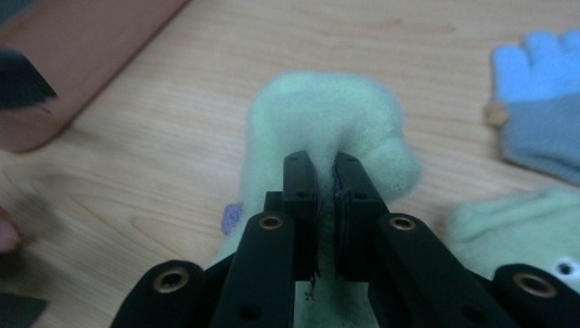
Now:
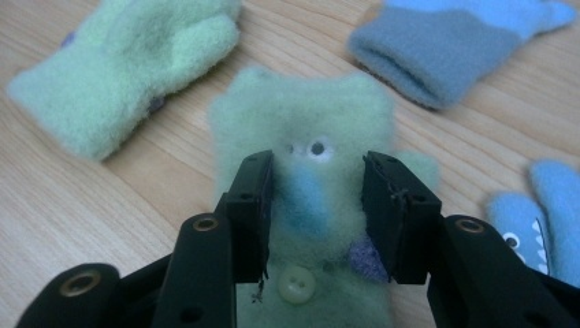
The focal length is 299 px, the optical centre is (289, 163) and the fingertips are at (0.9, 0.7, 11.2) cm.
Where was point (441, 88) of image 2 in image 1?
out of view
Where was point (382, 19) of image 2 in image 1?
[521, 120]
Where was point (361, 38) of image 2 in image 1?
[528, 149]
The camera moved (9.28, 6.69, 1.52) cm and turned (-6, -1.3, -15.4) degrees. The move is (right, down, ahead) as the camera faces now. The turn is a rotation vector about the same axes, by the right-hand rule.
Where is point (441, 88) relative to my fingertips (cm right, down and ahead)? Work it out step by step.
Match in image 1: out of view, so can't triangulate
Depth ≈ 12.5 cm
Right of the camera = (x − centre x) × depth ÷ focal length = (441 − 289) × 12.5 ÷ 299 = 6.4 cm
Down from the camera = (y − centre y) × depth ÷ focal length = (88 − 163) × 12.5 ÷ 299 = -3.1 cm
From the fingertips = (right, down, depth) − fingertips = (6.4, -3.1, 12.5) − (0.9, 0.7, 11.2) = (5.5, -3.8, 1.3) cm
Between the fingers? no
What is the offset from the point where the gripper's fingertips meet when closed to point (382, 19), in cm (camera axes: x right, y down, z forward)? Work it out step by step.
Match in image 1: (521, 120)
Lens distortion: small
Corrected for the turn = (521, 120) rotated by (6, 1.3, 15.4) degrees = (542, 153)
Disparity in x = 542 − 382 = 160 px
Pixels from centre = 542 − 289 = 253 px
Depth = (focal length × move right − pixels from centre × move ahead) ÷ disparity = (299 × 9.28 − 253 × 1.52) ÷ 160 = (2774.72 − 384.56) ÷ 160 = 2390.16 ÷ 160 = 14.9 cm
Right of the camera = (x − centre x) × depth ÷ focal length = (382 − 289) × 14.9 ÷ 299 = 4.6 cm
Down from the camera = (y − centre y) × depth ÷ focal length = (19 − 163) × 14.9 ÷ 299 = -7.2 cm
From the fingertips = (right, down, depth) − fingertips = (4.6, -7.2, 14.9) − (0.9, 0.7, 11.2) = (3.7, -7.9, 3.7) cm
Between the fingers? no
